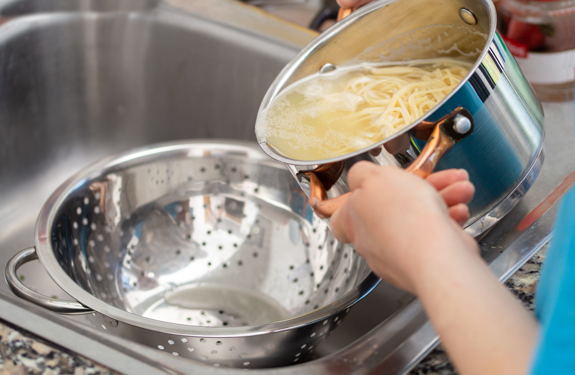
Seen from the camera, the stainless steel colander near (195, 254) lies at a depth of 61.3cm.
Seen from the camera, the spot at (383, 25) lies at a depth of 51.0cm.
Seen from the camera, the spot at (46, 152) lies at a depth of 74.2cm.
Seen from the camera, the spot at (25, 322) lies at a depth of 41.7cm.
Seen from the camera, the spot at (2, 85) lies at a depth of 67.9cm.
